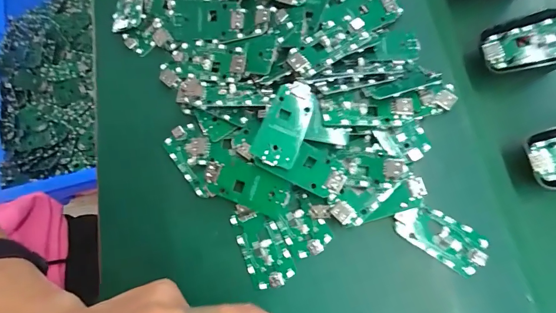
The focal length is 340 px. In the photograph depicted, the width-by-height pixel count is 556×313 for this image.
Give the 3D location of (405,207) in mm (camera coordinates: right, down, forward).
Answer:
(91, 36, 240)

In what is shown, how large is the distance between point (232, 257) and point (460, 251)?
0.161 m

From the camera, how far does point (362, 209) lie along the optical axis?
0.236m

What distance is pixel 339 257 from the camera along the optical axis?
9.63 inches

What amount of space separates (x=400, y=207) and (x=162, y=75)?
8.45 inches

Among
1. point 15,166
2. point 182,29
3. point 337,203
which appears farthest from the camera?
point 15,166

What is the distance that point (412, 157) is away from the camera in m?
0.237

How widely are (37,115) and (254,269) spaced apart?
62.4cm

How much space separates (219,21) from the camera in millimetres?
270

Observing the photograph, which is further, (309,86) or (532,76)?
(532,76)

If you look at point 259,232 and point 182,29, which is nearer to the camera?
point 259,232

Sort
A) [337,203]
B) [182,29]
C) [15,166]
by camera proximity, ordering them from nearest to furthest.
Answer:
[337,203]
[182,29]
[15,166]

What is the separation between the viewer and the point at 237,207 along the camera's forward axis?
251 mm

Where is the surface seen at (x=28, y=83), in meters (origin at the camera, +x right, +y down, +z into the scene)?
(-0.490, -0.143, 0.662)

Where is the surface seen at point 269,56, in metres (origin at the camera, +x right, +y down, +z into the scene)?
(-0.007, -0.078, 0.261)

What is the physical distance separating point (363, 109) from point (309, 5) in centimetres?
9.7

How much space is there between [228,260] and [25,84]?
2.156 ft

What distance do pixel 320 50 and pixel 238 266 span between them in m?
0.173

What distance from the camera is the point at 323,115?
244 millimetres

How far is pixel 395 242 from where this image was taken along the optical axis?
244 mm

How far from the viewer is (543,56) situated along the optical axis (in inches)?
10.06

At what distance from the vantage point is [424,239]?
23.7 cm

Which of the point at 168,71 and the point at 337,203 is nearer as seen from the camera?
the point at 337,203
